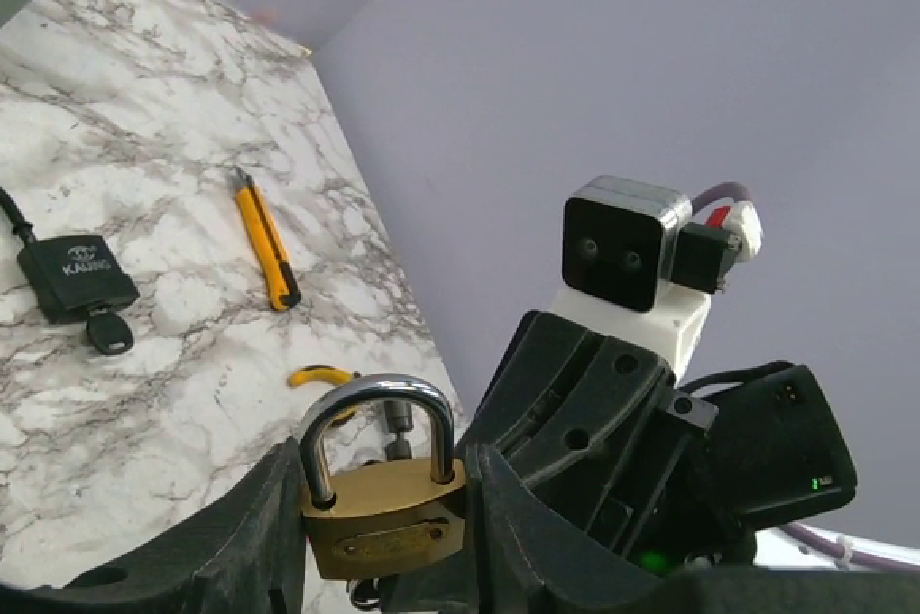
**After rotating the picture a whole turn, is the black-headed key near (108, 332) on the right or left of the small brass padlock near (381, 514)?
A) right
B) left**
B) left

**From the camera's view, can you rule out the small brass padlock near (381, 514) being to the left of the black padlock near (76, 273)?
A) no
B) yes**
B) yes

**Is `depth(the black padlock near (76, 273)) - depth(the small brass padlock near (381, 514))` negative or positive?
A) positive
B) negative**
A) positive

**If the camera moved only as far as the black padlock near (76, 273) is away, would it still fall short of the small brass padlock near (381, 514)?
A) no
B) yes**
A) no

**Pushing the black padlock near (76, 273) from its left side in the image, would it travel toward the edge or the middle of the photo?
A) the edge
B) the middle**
B) the middle

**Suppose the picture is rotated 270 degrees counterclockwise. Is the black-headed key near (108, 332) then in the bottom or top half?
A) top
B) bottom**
A) top

